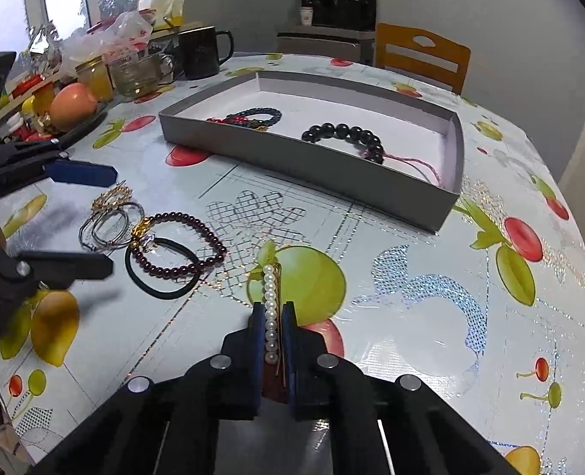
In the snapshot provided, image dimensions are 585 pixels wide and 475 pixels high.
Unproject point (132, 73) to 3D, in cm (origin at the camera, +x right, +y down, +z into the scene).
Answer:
(-31.6, -34.1, 38.7)

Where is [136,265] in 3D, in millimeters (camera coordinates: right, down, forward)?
(-101, 18, 150)

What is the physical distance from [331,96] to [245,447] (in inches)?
14.67

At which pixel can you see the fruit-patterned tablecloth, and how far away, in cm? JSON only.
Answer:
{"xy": [424, 292], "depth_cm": 13.9}

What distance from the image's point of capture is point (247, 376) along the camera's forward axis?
0.244ft

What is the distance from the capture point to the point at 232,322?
127mm

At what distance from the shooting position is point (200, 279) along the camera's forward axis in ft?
0.47

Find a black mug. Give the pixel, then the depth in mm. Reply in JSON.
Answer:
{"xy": [199, 52], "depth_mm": 417}

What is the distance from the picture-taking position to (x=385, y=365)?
4.43 inches

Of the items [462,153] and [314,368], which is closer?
[314,368]

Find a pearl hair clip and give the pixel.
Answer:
[270,305]

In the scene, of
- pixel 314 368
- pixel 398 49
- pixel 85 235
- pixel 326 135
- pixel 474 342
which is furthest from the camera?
pixel 398 49

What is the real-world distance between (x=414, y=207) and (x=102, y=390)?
219 millimetres

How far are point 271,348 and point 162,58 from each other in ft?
1.88

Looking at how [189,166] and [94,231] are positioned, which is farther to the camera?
[189,166]

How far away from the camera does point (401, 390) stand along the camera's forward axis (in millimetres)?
64

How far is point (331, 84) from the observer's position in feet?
1.01

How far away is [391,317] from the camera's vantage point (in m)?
0.13

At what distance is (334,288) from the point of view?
14.2cm

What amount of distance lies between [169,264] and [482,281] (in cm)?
20.7
